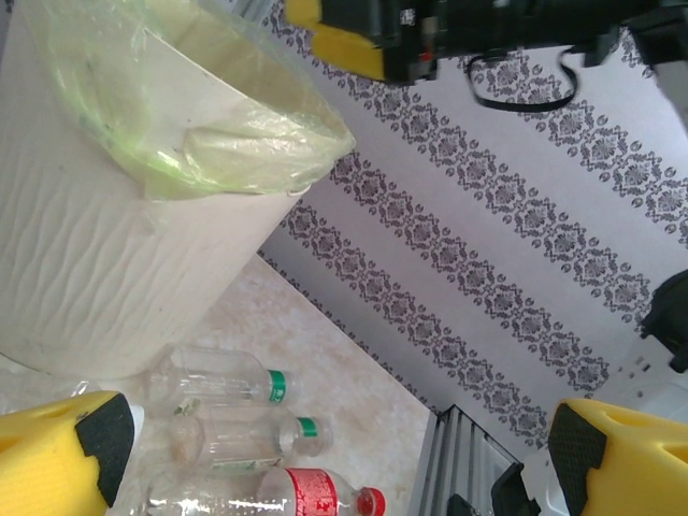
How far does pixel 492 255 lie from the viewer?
0.695m

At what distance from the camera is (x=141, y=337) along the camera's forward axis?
370 millimetres

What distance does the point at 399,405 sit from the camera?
2.165ft

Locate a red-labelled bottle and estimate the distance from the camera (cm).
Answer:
[312,493], 35.9 cm

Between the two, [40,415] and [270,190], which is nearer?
[40,415]

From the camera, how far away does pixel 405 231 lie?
2.414 feet

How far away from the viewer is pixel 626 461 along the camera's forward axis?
0.071 meters

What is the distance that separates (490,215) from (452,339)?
0.226 m

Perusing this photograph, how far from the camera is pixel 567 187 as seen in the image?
0.638m

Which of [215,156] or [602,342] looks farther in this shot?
[602,342]

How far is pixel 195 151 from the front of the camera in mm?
262

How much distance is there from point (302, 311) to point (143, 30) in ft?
1.716

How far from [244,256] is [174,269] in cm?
6.2

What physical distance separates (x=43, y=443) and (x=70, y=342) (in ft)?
1.097

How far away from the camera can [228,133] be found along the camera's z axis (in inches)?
10.30

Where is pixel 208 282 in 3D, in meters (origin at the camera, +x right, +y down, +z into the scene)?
(-0.110, 0.018, 0.362)

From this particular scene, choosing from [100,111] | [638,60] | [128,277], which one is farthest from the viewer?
[638,60]

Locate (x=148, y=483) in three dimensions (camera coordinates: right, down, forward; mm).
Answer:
(-150, 177, 334)
